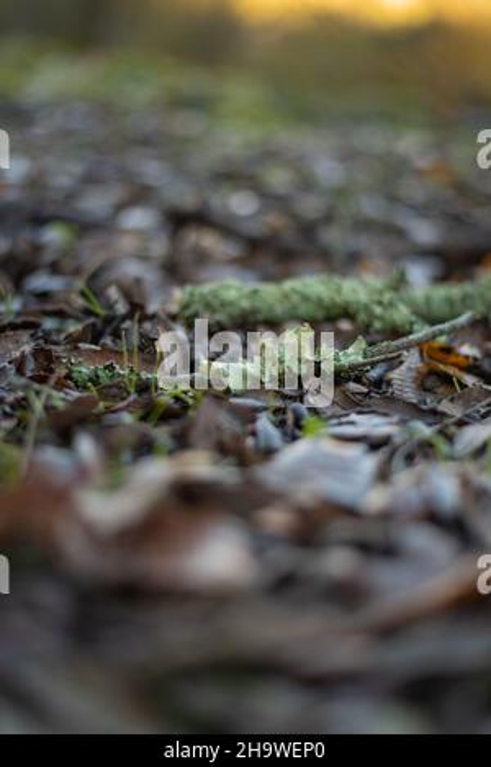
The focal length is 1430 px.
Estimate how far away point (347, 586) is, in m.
0.465
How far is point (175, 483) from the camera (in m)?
0.490
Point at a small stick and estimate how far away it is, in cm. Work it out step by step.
Position in the image: (406, 344)
Edges: (336, 372), (478, 316)
Size in pixels = sqrt((478 - 336)^2 + (372 - 316)^2) = 153 px
Real size: about 7.0 cm
Distance = focal length * real size / size in pixels = 1430 * 7.0 / 153 = 65.4 cm
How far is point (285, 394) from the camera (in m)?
0.633
